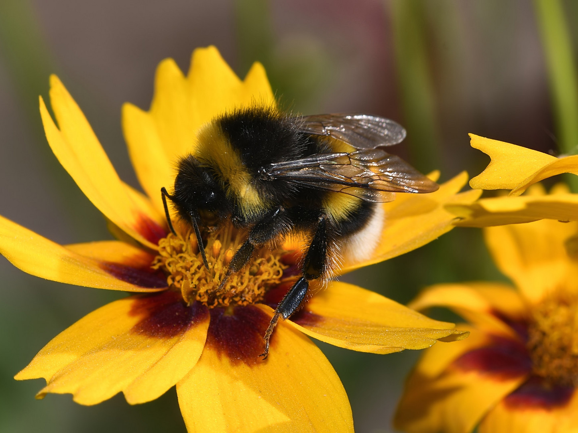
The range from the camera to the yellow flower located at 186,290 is 8 centimeters.
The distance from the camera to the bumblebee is 8 centimeters.
